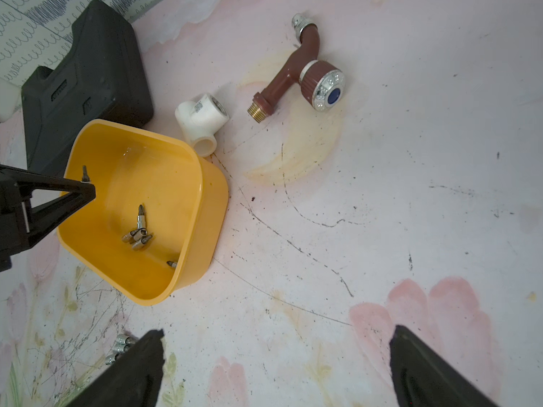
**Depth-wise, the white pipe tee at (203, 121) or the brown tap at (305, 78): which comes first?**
The brown tap.

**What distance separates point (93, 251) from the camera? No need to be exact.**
32 cm.

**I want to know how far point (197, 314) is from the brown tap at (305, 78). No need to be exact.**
28 cm.

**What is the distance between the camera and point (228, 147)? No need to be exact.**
30 cm.

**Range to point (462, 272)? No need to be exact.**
19 cm.

